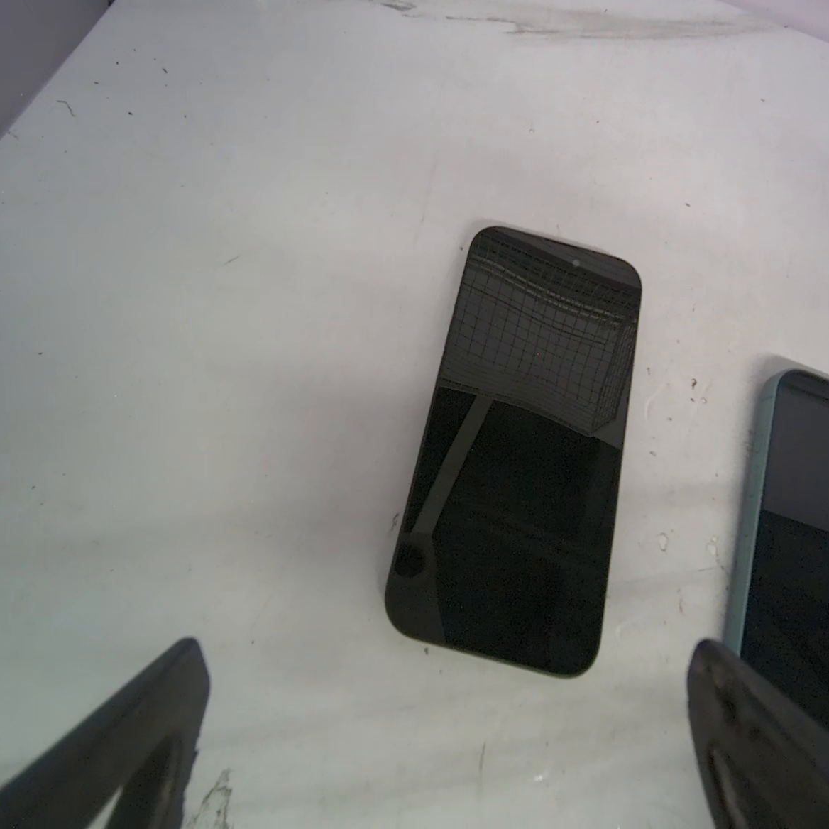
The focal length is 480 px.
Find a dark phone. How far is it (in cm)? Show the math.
Pixel: (512, 457)
Edges: (482, 657), (583, 248)
Size in the image = sqrt((583 - 482)^2 + (657 - 248)^2) = 421 px
Real size: about 14.9 cm
Distance from the camera = focal length * real size / size in the image = 480 * 14.9 / 421 = 17.0 cm
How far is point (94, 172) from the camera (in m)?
0.196
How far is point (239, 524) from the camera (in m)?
0.162
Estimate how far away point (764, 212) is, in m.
0.226
